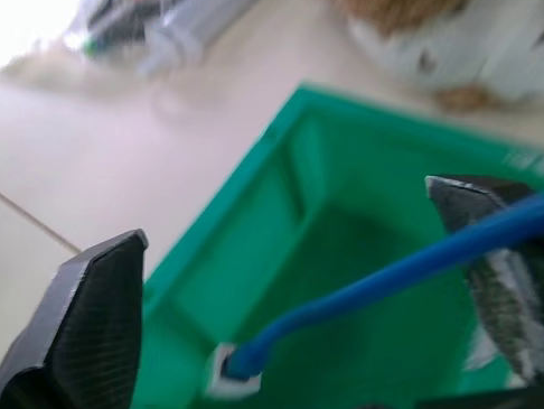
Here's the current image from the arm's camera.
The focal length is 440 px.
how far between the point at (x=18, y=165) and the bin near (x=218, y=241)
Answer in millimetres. Somewhere around 244 millimetres.
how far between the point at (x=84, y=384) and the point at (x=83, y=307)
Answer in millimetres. Somewhere around 12 millimetres.
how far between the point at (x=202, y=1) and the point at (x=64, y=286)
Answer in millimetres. Somewhere around 352 millimetres.
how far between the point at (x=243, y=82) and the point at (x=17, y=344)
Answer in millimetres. Somewhere around 304 millimetres.
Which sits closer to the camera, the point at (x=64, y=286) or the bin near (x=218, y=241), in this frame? It's the point at (x=64, y=286).
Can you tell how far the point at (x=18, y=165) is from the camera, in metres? The point at (x=18, y=165) sits about 0.340 metres away.
